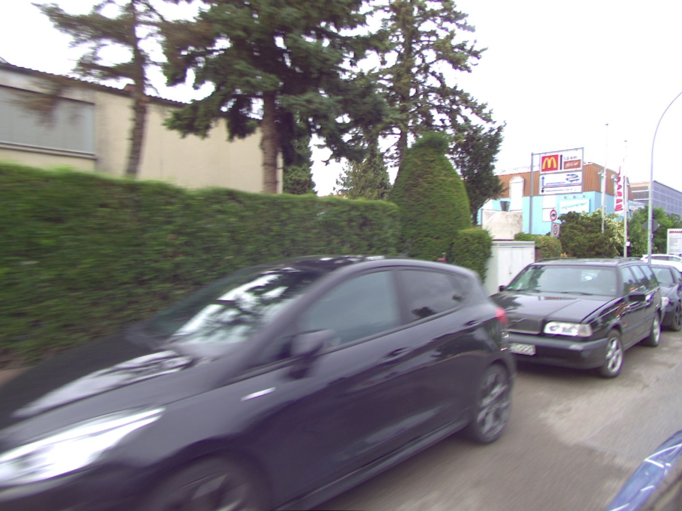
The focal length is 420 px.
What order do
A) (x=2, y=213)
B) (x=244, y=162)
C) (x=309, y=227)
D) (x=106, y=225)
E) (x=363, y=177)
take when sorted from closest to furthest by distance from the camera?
(x=2, y=213) → (x=106, y=225) → (x=309, y=227) → (x=244, y=162) → (x=363, y=177)

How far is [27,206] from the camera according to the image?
4.09m

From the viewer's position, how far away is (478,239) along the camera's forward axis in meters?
9.82

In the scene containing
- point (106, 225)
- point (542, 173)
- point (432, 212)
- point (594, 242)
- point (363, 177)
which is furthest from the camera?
point (363, 177)

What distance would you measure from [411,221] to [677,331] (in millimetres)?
5512

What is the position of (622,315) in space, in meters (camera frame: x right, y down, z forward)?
(3.51, 0.72, 5.49)

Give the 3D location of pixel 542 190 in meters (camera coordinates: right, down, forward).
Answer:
(6.47, -2.03, 13.99)

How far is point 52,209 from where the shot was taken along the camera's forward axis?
4.25 m

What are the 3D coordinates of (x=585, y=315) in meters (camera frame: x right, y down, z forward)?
(2.82, 0.66, 5.05)

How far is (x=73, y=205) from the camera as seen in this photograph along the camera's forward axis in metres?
4.38

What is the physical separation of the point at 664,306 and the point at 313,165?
760 inches

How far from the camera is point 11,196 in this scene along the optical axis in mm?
4010

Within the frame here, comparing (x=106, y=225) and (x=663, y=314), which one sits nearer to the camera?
(x=106, y=225)

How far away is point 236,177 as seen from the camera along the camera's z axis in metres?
16.2

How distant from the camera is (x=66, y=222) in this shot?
436 centimetres

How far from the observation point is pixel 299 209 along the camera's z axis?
256 inches

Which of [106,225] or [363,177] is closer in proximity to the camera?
[106,225]

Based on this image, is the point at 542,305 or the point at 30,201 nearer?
the point at 30,201

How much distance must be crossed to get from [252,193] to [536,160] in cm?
1149

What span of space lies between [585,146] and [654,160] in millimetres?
11914

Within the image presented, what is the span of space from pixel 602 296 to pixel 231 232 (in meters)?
4.95

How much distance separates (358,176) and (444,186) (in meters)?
28.6

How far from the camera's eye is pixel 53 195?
4242 millimetres
